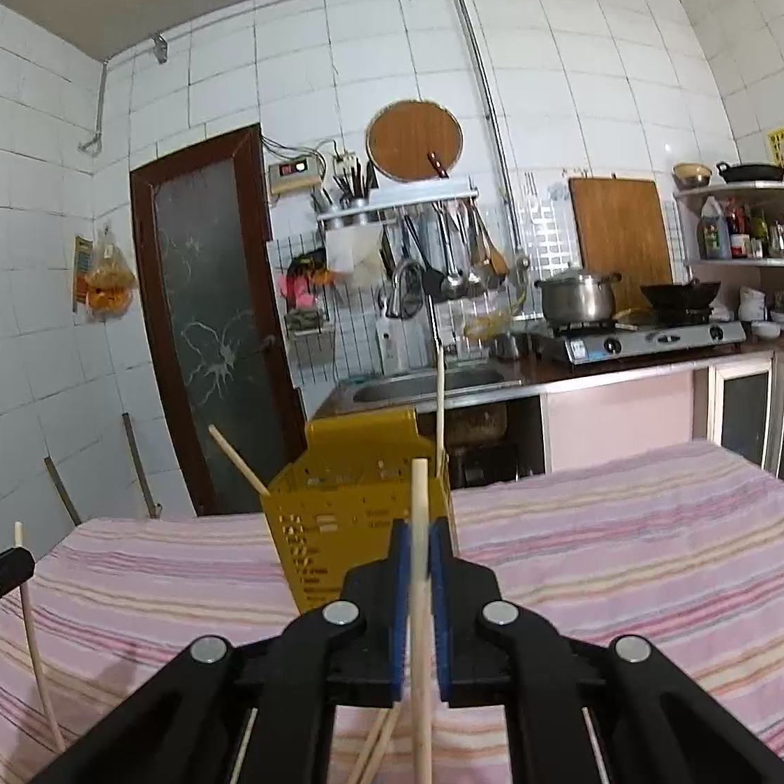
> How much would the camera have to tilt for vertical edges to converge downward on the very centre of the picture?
77 degrees
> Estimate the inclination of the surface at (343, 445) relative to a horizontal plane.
87 degrees
